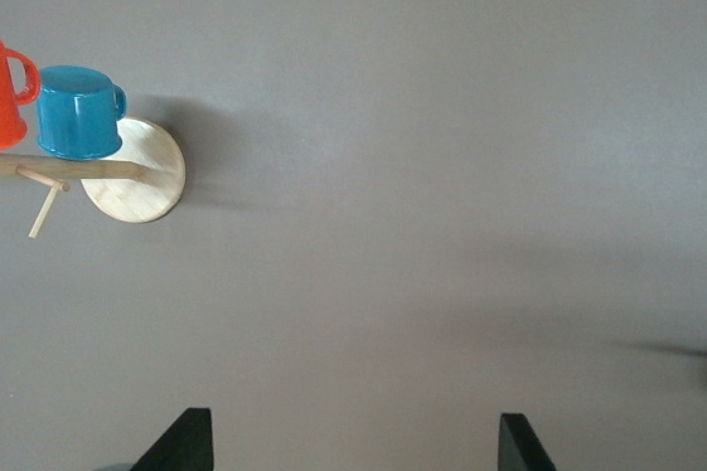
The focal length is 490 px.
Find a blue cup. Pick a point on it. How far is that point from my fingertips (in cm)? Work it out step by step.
Where the fingertips would meet: pixel (356, 440), depth ≈ 16.4 cm
Blue cup: pixel (78, 105), depth ≈ 45.2 cm
Ahead = object depth - fingertip depth = 45.2 - 16.4 = 28.8 cm
Right of the fingertips ≈ -27.7 cm
Down from the fingertips ≈ -20.3 cm
Total distance = sqrt(ahead^2 + right^2 + down^2) = sqrt(28.8^2 + (-27.7)^2 + (-20.3)^2) = 44.8 cm
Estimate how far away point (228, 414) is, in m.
0.67
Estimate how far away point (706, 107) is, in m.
0.59
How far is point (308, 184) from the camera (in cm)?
61.6
